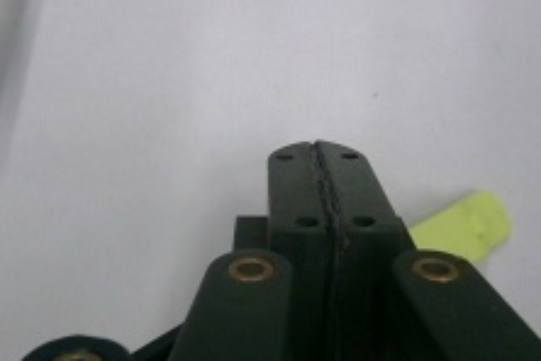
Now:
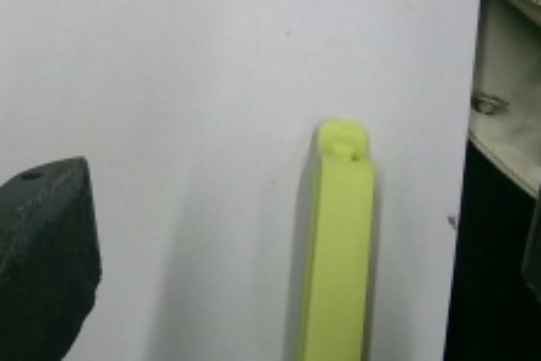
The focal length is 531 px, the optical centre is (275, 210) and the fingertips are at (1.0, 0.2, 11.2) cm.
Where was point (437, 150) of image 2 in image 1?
out of view
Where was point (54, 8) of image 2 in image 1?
[114, 90]
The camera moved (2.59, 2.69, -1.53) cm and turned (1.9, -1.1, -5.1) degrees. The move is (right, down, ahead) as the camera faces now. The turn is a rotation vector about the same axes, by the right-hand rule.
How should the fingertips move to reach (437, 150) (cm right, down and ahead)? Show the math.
In image 1: out of view, so can't triangulate
Depth by eye: about 14.4 cm
Right of the camera = (x - centre x) * depth / focal length = (437 - 275) * 14.4 / 531 = 4.4 cm
Down from the camera = (y - centre y) * depth / focal length = (150 - 210) * 14.4 / 531 = -1.6 cm
Offset = (right, down, depth) - fingertips = (4.4, -1.6, 14.4) - (1.0, 0.2, 11.2) = (3.4, -1.8, 3.2) cm
Between the fingers? no
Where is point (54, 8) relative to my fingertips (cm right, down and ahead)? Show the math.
In image 1: (114, 90)
Lens distortion: small
With the camera's turn undone = (114, 90) rotated by (-1.9, 1.1, 5.1) degrees = (137, 96)
Shift in y = 96 - 8 = 88 px
Pixels from centre = 96 - 210 = -114 px
Depth = (focal length * move down - pixels from centre * move ahead) / shift = (531 * 2.69 - (-114) * (-1.53)) / 88 = (1428.39 - 174.42) / 88 = 1253.97 / 88 = 14.2 cm
Right of the camera = (x - centre x) * depth / focal length = (54 - 275) * 14.2 / 531 = -5.9 cm
Down from the camera = (y - centre y) * depth / focal length = (8 - 210) * 14.2 / 531 = -5.4 cm
Offset = (right, down, depth) - fingertips = (-5.9, -5.4, 14.2) - (1.0, 0.2, 11.2) = (-6.9, -5.6, 3.0) cm
Between the fingers? no
